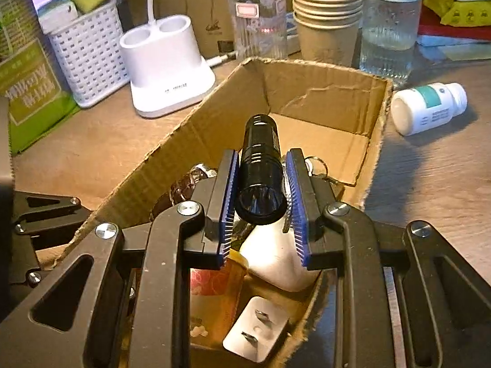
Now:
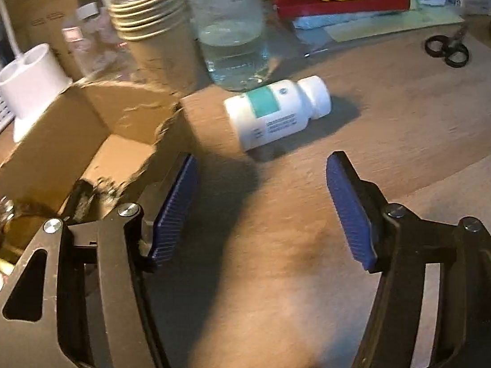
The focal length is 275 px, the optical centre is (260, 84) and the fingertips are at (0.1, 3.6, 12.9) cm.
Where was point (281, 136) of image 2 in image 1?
[434, 126]
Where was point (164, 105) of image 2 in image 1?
[365, 88]
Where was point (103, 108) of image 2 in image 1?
[281, 85]
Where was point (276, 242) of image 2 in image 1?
[438, 206]
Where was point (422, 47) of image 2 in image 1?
out of view
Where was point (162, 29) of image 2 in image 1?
[344, 25]
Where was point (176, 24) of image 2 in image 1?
[355, 23]
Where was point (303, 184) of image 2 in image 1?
[449, 164]
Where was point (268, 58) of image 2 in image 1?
[408, 65]
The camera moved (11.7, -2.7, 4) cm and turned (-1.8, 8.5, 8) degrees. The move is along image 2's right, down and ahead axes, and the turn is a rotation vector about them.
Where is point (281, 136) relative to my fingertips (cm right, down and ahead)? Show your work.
In image 1: (434, 126)
Lens distortion: too large to triangulate
Estimated depth ≈ 20.3 cm
Right of the camera = (x - centre x) × depth / focal length = (281 - 260) × 20.3 / 275 = 1.6 cm
Down from the camera = (y - centre y) × depth / focal length = (136 - 84) × 20.3 / 275 = 3.8 cm
From the fingertips = (right, down, depth) - fingertips = (1.6, 3.8, 20.3) - (0.1, 3.6, 12.9) = (1.5, 0.2, 7.4) cm
Between the fingers? no
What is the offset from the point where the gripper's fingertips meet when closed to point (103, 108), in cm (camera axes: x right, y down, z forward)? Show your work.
In image 1: (281, 85)
Lens distortion: too large to triangulate
Estimated depth ≈ 21.2 cm
Right of the camera ≈ -13.7 cm
Down from the camera ≈ 2.1 cm
From the fingertips = (right, down, depth) - fingertips = (-13.7, 2.1, 21.2) - (0.1, 3.6, 12.9) = (-13.8, -1.5, 8.3) cm
Between the fingers? no
